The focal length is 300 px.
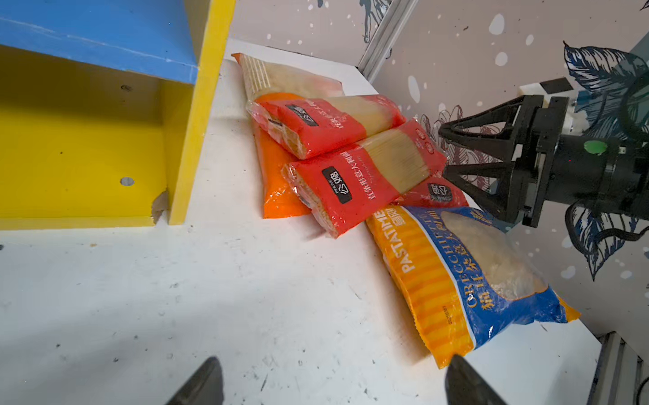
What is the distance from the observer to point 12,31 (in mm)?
134

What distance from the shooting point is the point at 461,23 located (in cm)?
61.8

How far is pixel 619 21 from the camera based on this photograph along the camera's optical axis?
0.442 meters

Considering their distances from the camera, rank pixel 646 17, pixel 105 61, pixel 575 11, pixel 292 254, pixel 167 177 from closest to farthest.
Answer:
pixel 105 61, pixel 167 177, pixel 292 254, pixel 646 17, pixel 575 11

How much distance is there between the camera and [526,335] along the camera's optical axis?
39.5cm

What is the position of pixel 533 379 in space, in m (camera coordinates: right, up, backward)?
(0.243, -0.192, -0.350)

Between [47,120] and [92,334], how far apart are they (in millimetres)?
181

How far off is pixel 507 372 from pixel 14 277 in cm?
44.6

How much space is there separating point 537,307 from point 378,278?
0.199 m

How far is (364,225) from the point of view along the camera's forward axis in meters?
0.384

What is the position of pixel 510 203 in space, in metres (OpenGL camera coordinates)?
(0.176, -0.001, -0.281)

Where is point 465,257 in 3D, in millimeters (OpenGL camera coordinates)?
(160, -58, -340)

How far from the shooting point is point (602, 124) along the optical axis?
1.563 feet

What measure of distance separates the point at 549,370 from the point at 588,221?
282mm

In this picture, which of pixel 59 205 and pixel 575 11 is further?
pixel 575 11

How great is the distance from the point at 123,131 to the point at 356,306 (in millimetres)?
274

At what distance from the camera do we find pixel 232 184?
1.081 ft

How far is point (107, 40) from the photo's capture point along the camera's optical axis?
154 mm

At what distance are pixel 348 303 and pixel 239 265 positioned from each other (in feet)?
0.364

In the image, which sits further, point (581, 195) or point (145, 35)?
point (581, 195)

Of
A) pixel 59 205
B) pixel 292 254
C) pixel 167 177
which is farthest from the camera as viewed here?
pixel 292 254

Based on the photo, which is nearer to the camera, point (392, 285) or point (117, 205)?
point (117, 205)

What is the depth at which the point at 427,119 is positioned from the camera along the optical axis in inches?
27.99
